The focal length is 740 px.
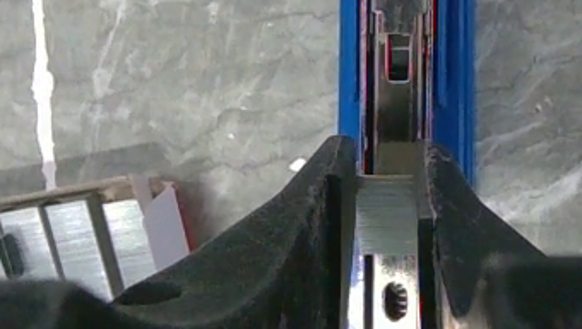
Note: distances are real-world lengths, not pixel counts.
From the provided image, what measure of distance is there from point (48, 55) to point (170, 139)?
0.040 meters

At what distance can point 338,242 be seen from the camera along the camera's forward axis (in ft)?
0.393

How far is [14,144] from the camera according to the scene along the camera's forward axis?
218 millimetres

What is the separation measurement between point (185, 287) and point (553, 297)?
0.053 m

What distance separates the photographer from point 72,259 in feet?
0.706

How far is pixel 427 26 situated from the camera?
0.508ft

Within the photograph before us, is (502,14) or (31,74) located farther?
(31,74)

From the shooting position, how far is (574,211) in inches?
7.26

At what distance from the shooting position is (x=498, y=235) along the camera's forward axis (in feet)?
0.309

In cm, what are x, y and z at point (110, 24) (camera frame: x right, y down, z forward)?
(-4.7, -3.7, 20.2)

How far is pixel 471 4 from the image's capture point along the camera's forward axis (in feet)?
0.573

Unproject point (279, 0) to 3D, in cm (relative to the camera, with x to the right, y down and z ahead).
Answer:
(-0.3, -4.2, 19.0)

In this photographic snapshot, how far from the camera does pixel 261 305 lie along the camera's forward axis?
0.072 meters

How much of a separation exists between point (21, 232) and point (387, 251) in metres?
0.106

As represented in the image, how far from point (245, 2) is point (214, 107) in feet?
0.095

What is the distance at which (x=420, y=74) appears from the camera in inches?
6.19

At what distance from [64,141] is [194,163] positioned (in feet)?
0.120

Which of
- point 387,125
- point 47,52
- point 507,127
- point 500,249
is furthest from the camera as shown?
point 47,52

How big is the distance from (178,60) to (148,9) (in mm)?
15

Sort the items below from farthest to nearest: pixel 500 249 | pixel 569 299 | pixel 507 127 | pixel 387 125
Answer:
1. pixel 507 127
2. pixel 387 125
3. pixel 500 249
4. pixel 569 299

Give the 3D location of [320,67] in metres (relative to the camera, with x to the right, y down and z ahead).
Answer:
(0.008, -0.025, 0.191)

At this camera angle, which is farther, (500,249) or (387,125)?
(387,125)

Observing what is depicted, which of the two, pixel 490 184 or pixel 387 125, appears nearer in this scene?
pixel 387 125
